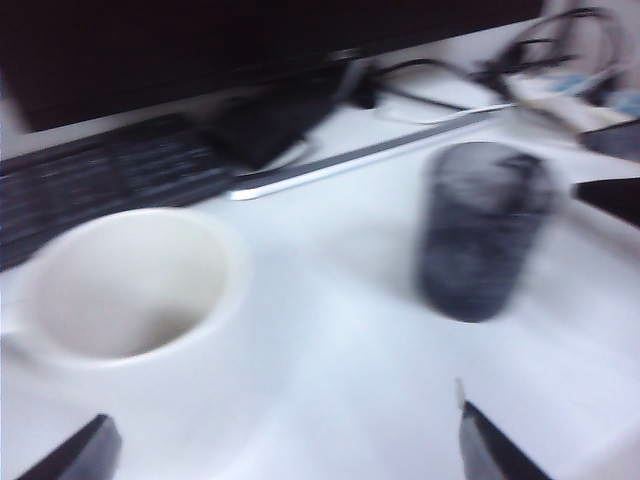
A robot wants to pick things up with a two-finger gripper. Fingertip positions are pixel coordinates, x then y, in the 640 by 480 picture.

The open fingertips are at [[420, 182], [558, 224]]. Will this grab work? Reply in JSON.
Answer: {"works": true}

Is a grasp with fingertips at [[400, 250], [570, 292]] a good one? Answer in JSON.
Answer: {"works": false, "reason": "misses"}

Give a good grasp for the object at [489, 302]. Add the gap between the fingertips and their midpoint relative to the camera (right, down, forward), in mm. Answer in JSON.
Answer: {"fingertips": [[409, 204], [555, 233]], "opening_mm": 90, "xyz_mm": [96, -14, 289]}

